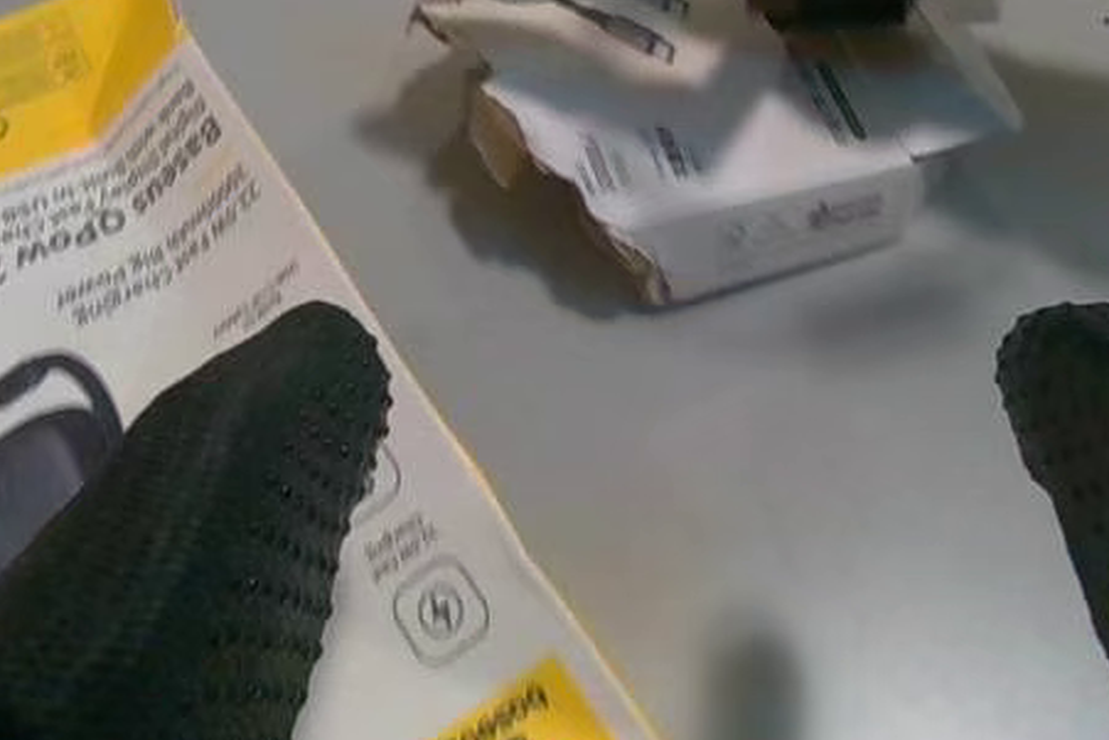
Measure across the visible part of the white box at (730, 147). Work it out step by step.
Physical size ~ 10.5 cm
Endpoints: (477, 151), (961, 145)
Size in the image = sqrt((961 - 477)**2 + (151 - 145)**2) = 484 px
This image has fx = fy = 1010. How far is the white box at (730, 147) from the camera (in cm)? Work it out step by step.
Depth = focal length * physical size / size in the image = 1010 * 10.5 / 484 = 21.9 cm
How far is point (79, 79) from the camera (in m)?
0.20
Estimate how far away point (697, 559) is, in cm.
17.5
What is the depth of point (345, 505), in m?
0.10
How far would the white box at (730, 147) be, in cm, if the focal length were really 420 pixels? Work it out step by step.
Depth = focal length * physical size / size in the image = 420 * 10.5 / 484 = 9.1 cm
